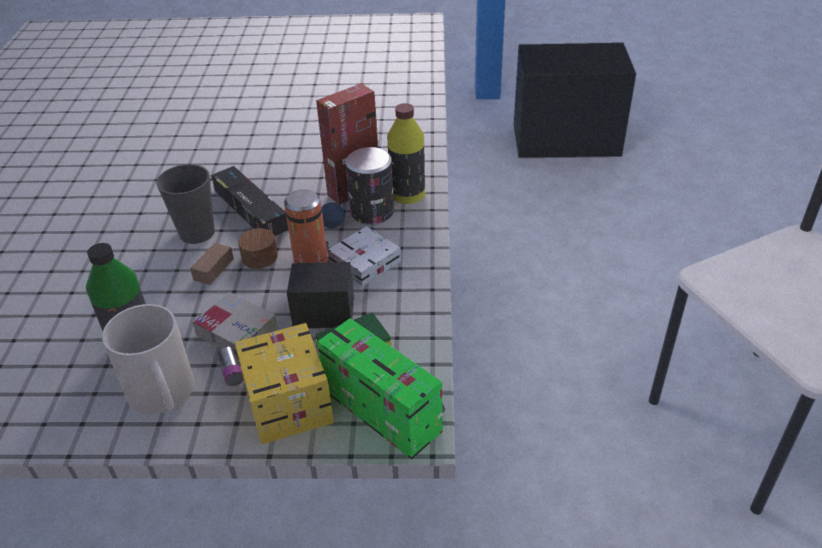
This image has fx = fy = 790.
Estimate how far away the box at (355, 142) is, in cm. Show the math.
Physical size ~ 9.5 cm
Edge pixels: (322, 147), (376, 140)
Size in pixels = sqrt((376 - 322)**2 + (147 - 140)**2) = 54 px
Distance from the camera = focal length * physical size / size in pixels = 790 * 9.5 / 54 = 139.0 cm
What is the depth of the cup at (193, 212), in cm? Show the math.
Physical size ~ 12.9 cm
Edge pixels: (178, 165), (203, 241)
Size in pixels = sqrt((203 - 178)**2 + (241 - 165)**2) = 80 px
Distance from the camera = focal length * physical size / size in pixels = 790 * 12.9 / 80 = 127.4 cm
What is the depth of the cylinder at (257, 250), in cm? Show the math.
Physical size ~ 6.5 cm
Edge pixels: (254, 228), (261, 267)
Size in pixels = sqrt((261 - 254)**2 + (267 - 228)**2) = 40 px
Distance from the camera = focal length * physical size / size in pixels = 790 * 6.5 / 40 = 128.4 cm
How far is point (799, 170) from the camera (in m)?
2.988
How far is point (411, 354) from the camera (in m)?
1.104
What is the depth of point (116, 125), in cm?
159.7
